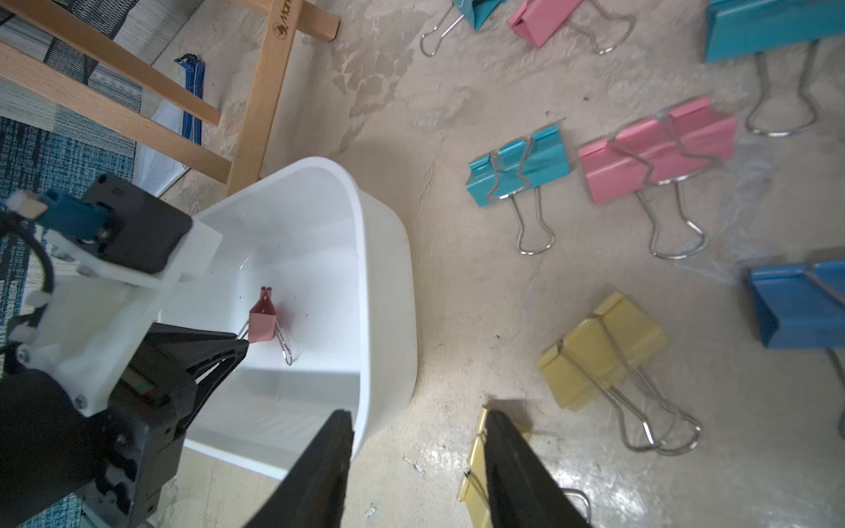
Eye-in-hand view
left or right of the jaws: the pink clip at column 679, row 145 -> right
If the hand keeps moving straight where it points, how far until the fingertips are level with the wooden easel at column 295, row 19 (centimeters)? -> approx. 22.5 cm
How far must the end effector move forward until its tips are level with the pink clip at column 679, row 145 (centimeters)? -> approx. 6.6 cm
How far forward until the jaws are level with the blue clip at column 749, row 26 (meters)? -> approx. 0.082 m
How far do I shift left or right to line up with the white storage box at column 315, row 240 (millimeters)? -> left 92 mm
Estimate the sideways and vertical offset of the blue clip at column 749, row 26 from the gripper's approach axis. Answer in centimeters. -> right 13.1 cm / up 11.3 cm
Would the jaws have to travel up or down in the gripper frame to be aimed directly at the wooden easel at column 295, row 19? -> up
